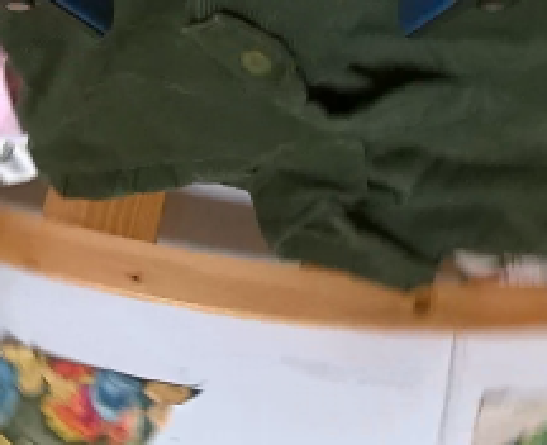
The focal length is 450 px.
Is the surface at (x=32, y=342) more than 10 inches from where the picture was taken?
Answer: yes
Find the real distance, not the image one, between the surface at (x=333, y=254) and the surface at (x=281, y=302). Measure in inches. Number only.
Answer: 3.3
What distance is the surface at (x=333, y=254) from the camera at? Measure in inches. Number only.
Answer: 15.0
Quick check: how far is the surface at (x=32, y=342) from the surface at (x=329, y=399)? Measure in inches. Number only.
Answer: 13.7
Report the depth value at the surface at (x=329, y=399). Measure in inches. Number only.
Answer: 19.4
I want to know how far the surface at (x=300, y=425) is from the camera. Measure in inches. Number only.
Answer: 19.0
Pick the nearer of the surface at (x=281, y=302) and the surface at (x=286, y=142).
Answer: surface at (x=286, y=142)
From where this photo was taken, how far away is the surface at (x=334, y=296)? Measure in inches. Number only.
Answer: 17.3
